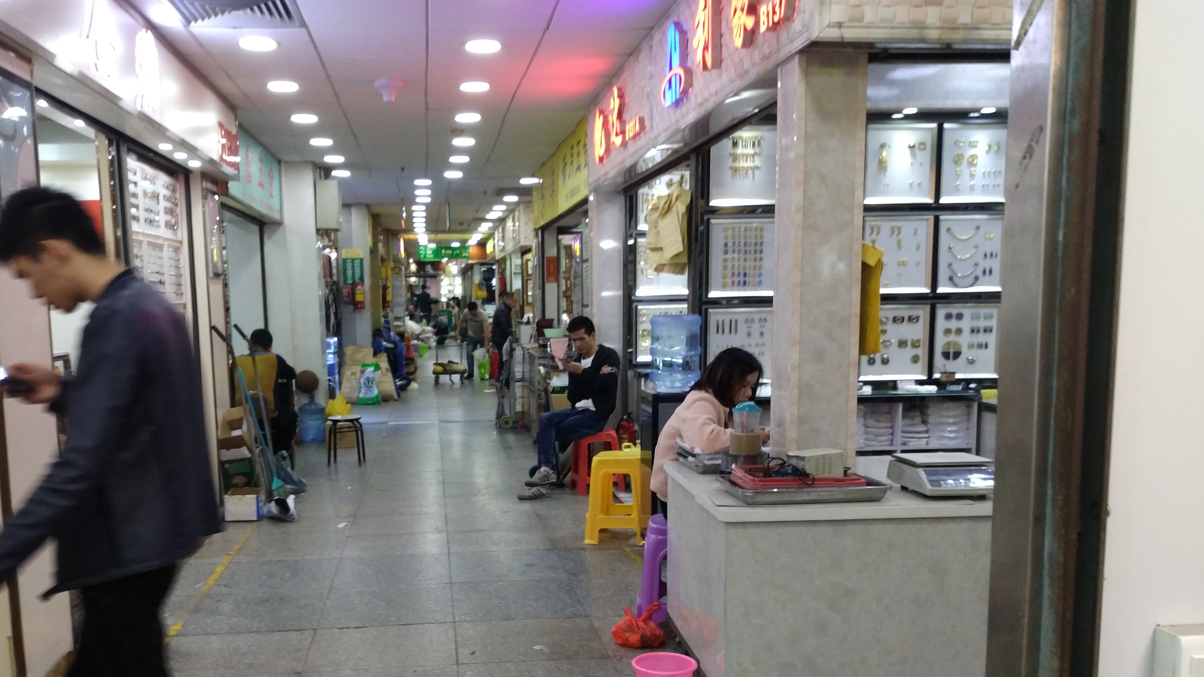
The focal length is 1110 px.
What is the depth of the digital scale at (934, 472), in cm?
355.2
